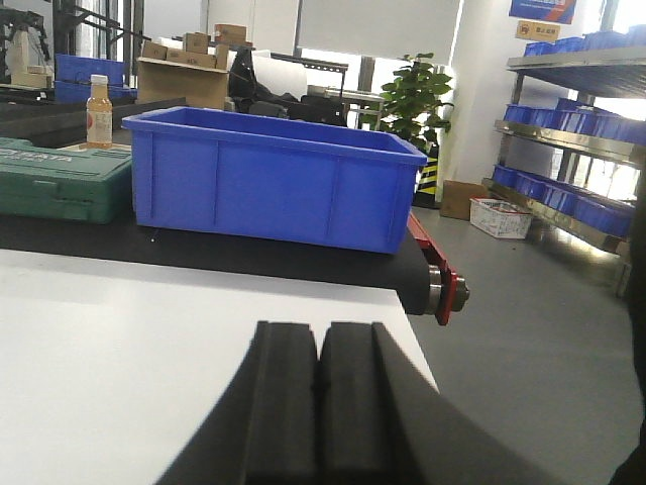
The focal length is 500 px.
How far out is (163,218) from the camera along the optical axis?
0.817 meters

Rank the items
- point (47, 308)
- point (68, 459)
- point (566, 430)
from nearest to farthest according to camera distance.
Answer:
1. point (68, 459)
2. point (47, 308)
3. point (566, 430)

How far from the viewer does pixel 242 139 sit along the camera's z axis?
767mm

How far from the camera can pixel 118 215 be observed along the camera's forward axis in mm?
841

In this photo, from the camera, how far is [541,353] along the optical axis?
2.273 m

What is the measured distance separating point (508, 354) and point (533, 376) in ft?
0.554

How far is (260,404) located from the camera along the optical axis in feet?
0.285

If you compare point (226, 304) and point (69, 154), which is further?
point (69, 154)

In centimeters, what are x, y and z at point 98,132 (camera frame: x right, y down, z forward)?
(-59.5, -24.1, 133.7)

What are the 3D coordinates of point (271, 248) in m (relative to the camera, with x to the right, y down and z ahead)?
(-0.086, 0.040, 0.824)

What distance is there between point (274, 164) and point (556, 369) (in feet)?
6.148

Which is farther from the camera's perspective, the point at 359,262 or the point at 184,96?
the point at 184,96

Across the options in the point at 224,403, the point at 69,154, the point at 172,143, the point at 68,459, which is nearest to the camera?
the point at 224,403

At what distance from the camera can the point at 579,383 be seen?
81.17 inches

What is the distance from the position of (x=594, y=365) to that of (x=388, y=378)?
2.510 m

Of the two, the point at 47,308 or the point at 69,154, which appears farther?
the point at 69,154

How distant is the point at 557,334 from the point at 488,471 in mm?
2709

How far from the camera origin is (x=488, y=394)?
1907mm

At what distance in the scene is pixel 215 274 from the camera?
77.2 centimetres

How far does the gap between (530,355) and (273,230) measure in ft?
6.030

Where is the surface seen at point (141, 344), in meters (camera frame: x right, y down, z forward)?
(-0.202, 0.134, 0.562)

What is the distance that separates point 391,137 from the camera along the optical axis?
1082 millimetres

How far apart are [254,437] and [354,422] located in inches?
0.68
